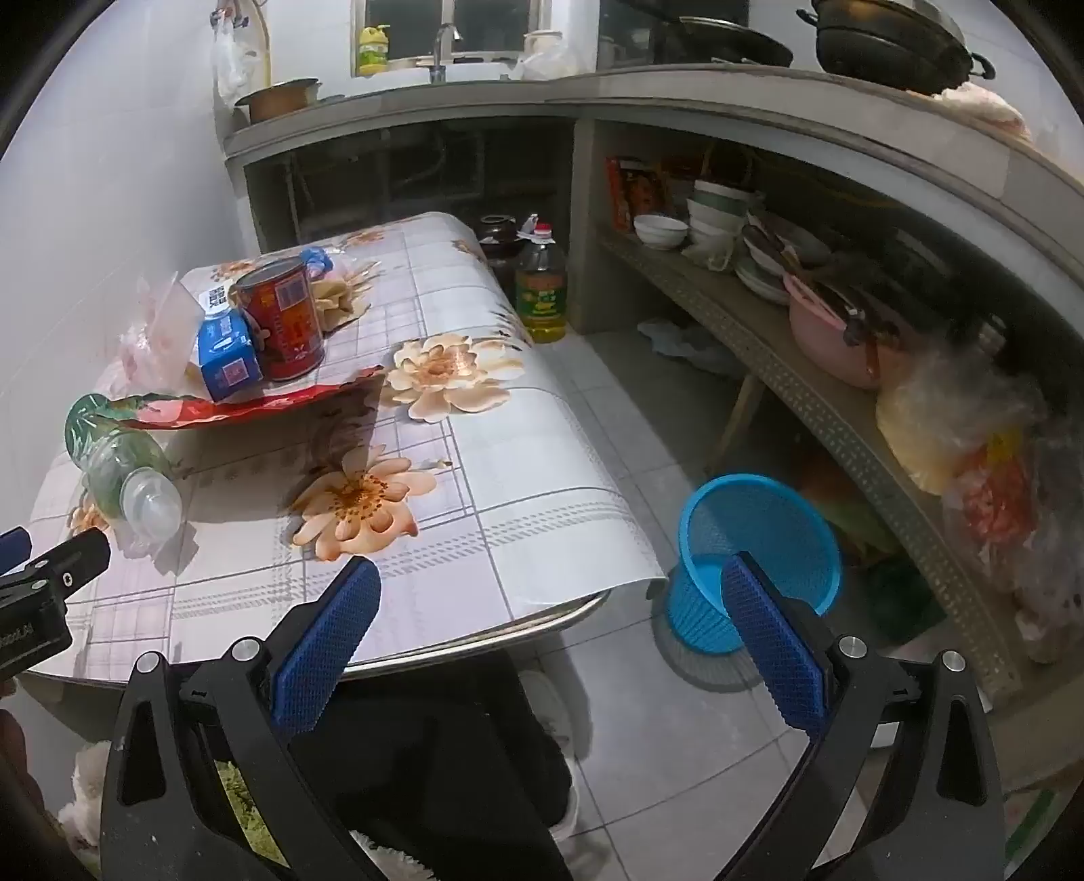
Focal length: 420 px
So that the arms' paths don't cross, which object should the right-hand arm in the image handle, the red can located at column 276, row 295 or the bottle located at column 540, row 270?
The bottle

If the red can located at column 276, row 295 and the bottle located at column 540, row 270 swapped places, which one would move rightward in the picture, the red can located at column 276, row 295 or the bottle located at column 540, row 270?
The red can

